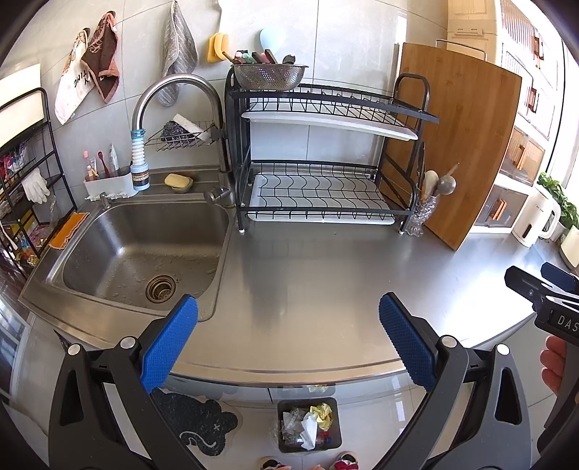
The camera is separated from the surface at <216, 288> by 39.9 centimeters.
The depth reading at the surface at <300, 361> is 29.9 centimeters.
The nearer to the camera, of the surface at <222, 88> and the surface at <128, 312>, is the surface at <128, 312>.
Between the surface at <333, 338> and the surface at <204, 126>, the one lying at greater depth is the surface at <204, 126>.
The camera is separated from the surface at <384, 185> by 65.1 centimeters.
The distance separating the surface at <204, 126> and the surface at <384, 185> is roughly 58.4 centimeters.
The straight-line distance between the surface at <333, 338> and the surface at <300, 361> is 6.7 centimeters.
